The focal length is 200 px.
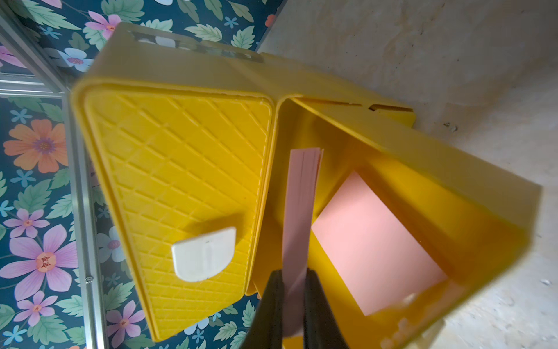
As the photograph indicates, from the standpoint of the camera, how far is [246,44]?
0.454 meters

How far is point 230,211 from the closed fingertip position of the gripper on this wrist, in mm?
52

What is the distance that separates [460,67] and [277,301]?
203 mm

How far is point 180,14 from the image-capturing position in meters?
0.361

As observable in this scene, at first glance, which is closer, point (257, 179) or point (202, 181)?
point (202, 181)

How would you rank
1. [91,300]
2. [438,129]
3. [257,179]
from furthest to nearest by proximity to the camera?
[91,300], [438,129], [257,179]

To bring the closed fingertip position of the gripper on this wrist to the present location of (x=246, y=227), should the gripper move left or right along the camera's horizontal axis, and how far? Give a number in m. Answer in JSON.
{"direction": "left", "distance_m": 0.030}

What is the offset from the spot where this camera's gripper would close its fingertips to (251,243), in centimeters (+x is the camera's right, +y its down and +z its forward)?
(-2.9, 0.3, 5.7)

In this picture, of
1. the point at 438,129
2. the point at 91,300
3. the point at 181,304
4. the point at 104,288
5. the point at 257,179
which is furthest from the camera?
the point at 104,288

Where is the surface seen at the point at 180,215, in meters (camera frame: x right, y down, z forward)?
(-0.057, 0.022, 0.104)

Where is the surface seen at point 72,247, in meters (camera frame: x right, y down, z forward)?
(-0.515, 0.173, 0.465)

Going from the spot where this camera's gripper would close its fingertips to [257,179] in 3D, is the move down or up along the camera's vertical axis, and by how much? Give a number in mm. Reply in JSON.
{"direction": "up", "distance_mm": 45}

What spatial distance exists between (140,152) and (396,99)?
0.709ft

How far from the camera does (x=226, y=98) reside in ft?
0.284

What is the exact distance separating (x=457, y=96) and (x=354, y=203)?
4.72 inches

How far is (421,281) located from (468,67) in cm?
15.4

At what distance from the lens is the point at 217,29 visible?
404mm

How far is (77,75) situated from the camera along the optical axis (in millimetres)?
459

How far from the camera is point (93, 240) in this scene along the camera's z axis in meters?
0.466

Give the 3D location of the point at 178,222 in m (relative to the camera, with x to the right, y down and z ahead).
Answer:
(-0.059, 0.026, 0.105)

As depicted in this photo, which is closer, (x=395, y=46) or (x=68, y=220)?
(x=395, y=46)

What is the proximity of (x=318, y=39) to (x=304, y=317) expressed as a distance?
0.308 m

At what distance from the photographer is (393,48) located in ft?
0.643

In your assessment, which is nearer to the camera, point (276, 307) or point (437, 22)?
point (276, 307)

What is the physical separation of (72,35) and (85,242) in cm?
41.2

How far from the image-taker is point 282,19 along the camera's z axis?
1.127 feet

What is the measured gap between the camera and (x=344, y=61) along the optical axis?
0.245 meters
